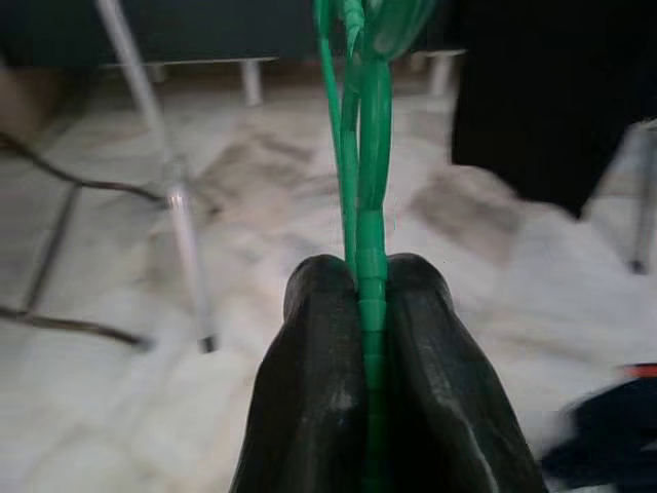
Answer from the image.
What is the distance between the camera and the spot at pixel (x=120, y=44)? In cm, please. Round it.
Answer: About 64 centimetres.
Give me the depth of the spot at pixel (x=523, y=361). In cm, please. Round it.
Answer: About 88 centimetres.
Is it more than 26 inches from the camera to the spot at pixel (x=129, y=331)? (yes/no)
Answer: Yes.
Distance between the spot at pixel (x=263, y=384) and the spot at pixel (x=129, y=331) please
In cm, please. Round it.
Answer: About 97 centimetres.
